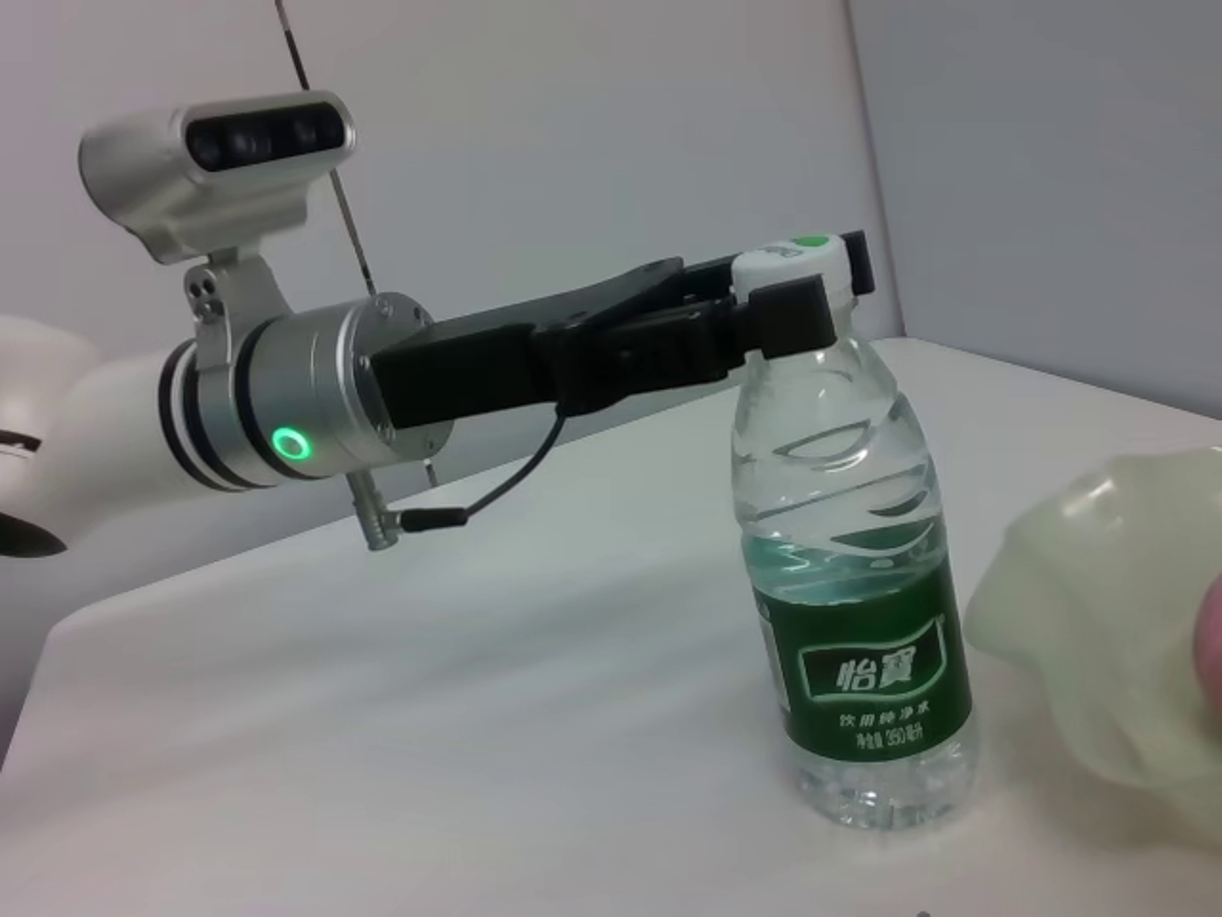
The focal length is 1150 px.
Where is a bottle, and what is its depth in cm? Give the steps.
Location: (837, 501)
Edges: (785, 243), (902, 826)
Size in pixels = √((902 - 785)² + (826 - 243)²) = 595 px
Real size ≈ 17.6 cm
Distance from the camera = focal length × real size / size in pixels = 1150 × 17.6 / 595 = 34.0 cm
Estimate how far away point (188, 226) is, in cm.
34.7
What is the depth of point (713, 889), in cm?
34.5
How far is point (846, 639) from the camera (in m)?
0.323
